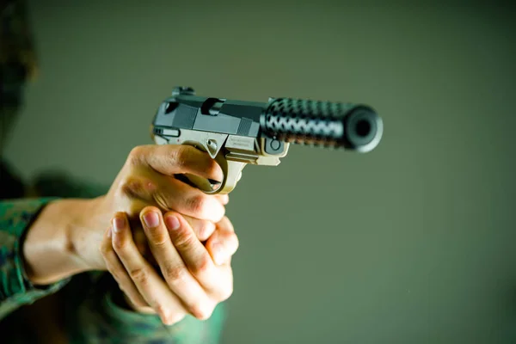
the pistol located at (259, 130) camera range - 46 centimeters
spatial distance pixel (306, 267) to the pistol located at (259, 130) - 26 centimeters
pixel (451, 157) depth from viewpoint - 55 centimeters
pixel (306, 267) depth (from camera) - 67 centimeters
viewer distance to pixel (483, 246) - 53 centimeters
